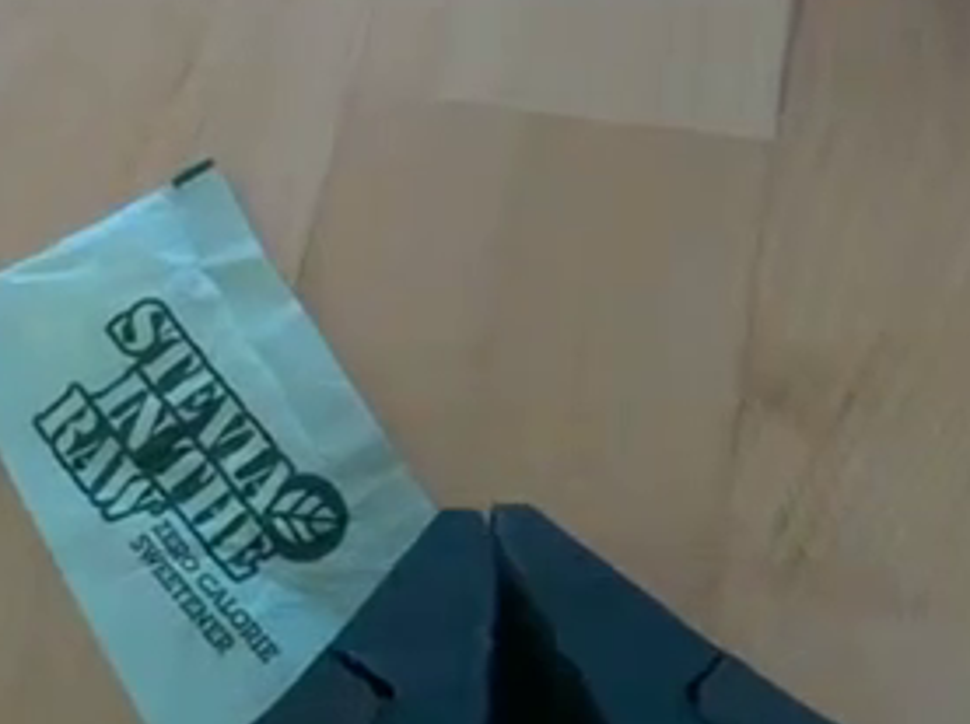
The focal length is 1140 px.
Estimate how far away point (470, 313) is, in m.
0.110
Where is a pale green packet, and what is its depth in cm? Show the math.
Pixel: (229, 501)
Opposite edges: (51, 545), (349, 382)
Apparent size = √((349 − 51)² + (545 − 382)²) = 340 px
Physical size ≈ 3.3 cm
Depth = focal length × physical size / apparent size = 1140 × 3.3 / 340 = 11.1 cm
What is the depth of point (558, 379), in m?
0.107
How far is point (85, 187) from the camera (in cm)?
11.9
